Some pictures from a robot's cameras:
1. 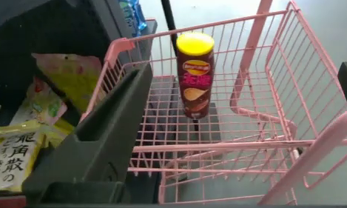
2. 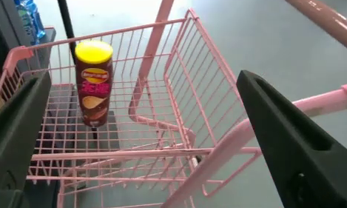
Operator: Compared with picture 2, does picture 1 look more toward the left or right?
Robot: left
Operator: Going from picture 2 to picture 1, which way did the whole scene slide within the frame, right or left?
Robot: right
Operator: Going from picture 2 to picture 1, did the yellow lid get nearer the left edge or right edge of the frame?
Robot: right edge
